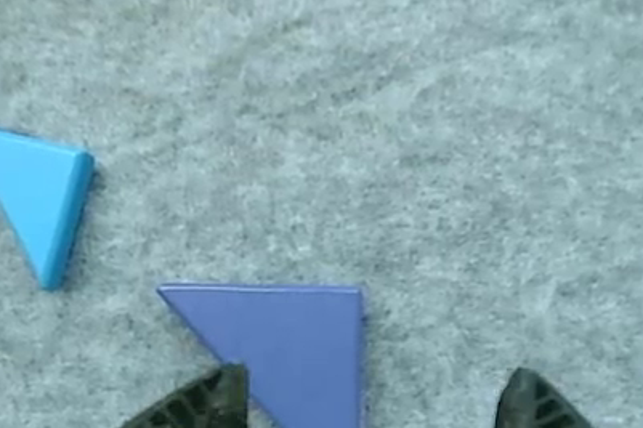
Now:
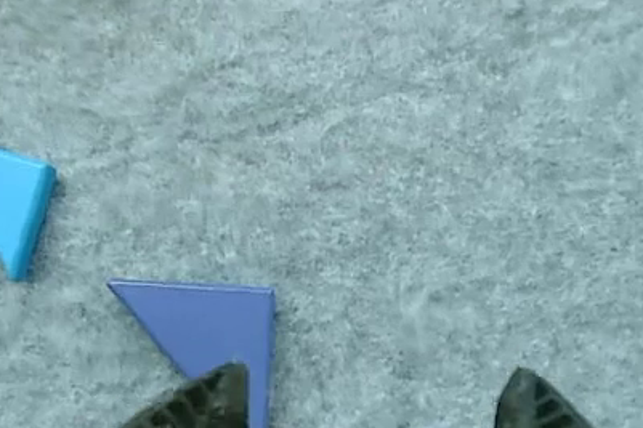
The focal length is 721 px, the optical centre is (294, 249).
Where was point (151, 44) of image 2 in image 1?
[201, 7]
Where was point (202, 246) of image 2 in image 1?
[270, 240]
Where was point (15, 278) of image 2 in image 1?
[48, 286]
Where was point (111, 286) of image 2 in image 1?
[161, 292]
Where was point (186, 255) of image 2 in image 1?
[252, 252]
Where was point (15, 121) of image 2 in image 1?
[46, 105]
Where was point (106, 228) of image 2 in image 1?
[154, 223]
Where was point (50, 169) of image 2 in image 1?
[87, 156]
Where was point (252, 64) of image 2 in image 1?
[322, 23]
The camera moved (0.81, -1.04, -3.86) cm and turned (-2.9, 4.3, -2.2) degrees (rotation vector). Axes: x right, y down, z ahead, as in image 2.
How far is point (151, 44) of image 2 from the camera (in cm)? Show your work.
In image 1: (201, 7)
Lens distortion: small
Corrected for the turn = (201, 7) rotated by (2.9, -4.3, 2.2) degrees = (153, -42)
Parallax in y = -42 - 44 = -86 px
Pixels from centre = -42 - 249 = -291 px
Depth = (focal length · move down - pixels from centre · move ahead) / parallax = (721 · (-1.04) - (-291) · (-3.86)) / (-86) = (-749.84 - 1123.26) / (-86) = -1873.1 / (-86) = 21.8 cm
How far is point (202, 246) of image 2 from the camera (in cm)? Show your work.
In image 1: (270, 240)
Lens distortion: small
Corrected for the turn = (270, 240) rotated by (2.9, -4.3, 2.2) degrees = (217, 201)
Parallax in y = 201 - 246 = -45 px
Pixels from centre = 201 - 249 = -48 px
Depth = (focal length · move down - pixels from centre · move ahead) / parallax = (721 · (-1.04) - (-48) · (-3.86)) / (-45) = (-749.84 - 185.28) / (-45) = -935.12 / (-45) = 20.8 cm
